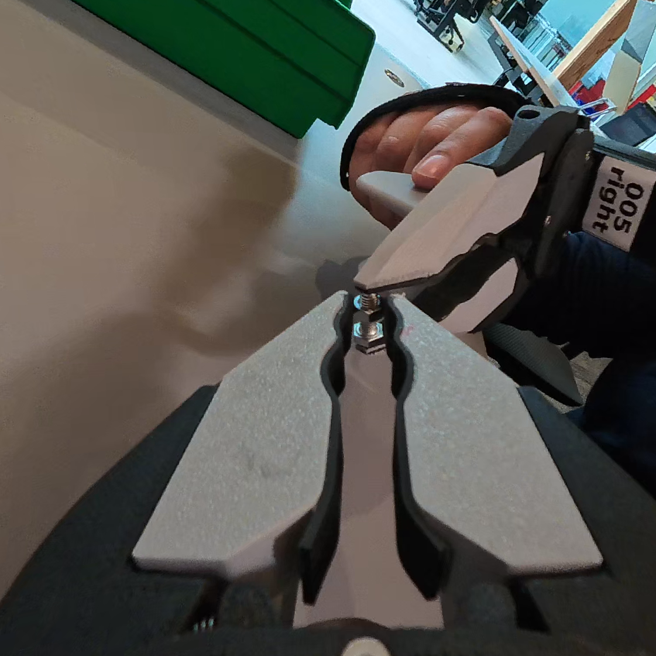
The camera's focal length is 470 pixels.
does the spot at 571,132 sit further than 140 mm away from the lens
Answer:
Yes.
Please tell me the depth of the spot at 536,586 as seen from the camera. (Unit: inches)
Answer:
2.3 in.
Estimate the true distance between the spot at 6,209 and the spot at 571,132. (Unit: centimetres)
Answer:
Around 24.2 cm, point to point.
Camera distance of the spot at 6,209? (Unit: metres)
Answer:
Somewhere near 0.214 m.
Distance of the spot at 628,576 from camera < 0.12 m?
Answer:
Yes.
